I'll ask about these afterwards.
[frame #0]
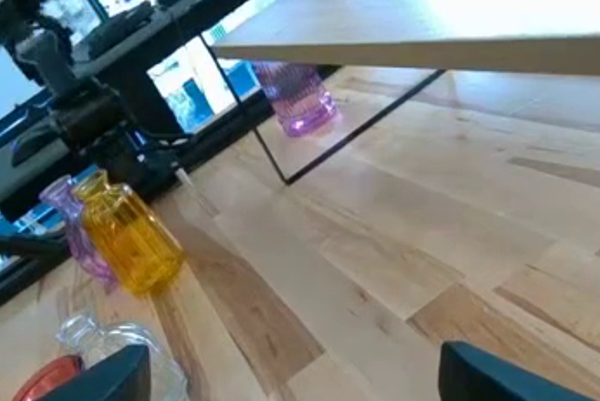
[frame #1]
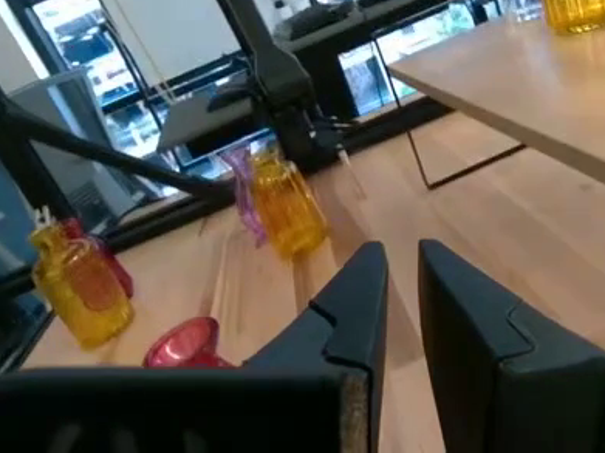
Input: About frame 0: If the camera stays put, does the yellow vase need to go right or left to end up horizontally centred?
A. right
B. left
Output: A
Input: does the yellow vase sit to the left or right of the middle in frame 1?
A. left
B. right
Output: A
